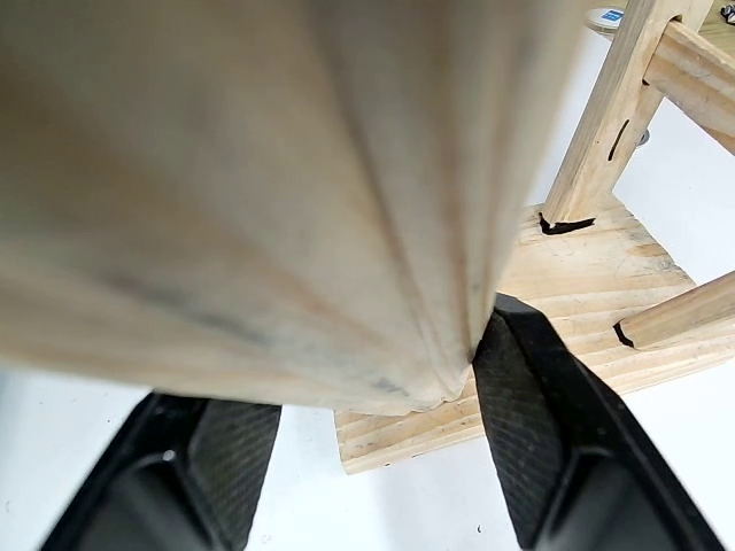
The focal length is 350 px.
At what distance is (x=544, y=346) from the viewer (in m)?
0.07

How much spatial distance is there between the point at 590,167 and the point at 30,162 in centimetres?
24.9

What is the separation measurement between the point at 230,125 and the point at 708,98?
0.674 feet

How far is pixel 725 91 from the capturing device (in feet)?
0.47

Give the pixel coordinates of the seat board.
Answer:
[585, 288]

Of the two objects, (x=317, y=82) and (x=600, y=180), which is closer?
(x=317, y=82)

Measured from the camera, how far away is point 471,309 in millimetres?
72

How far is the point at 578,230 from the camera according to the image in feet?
0.83

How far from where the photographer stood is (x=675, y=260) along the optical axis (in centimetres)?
23.9

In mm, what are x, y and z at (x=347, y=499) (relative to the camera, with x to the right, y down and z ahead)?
(-13, 108, 178)

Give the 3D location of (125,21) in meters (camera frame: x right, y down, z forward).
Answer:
(-0.035, -0.038, 0.049)

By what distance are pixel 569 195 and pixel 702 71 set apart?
0.289ft

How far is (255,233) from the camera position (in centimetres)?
6.0

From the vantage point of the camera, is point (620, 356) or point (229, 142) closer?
point (229, 142)

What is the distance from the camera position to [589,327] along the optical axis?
210 mm

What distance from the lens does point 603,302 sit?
0.717 feet

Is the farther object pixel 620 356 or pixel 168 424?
pixel 620 356

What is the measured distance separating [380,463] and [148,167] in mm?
178

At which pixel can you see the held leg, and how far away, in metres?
[288,172], 0.058 metres
